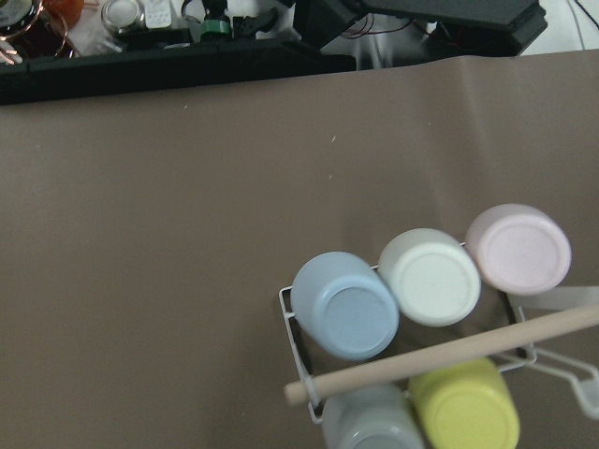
1. So how far is the surface at (104,121) from the surface at (21,320)? Use cm. Digits only.
22.1
2. Where in the image do you see a pale mint-cream cup, and how far from the camera (in cm)?
(430,277), 29.0 cm
